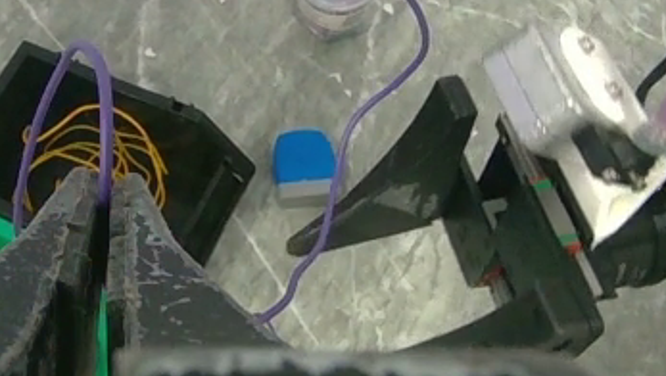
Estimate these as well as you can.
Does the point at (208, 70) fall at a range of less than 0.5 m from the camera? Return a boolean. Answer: False
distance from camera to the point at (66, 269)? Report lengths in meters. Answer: About 0.092 m from the camera.
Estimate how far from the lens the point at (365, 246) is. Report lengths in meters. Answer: The camera is 0.600 m from the point at (365, 246).
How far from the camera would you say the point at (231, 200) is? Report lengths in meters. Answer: I'd say 0.569 m.
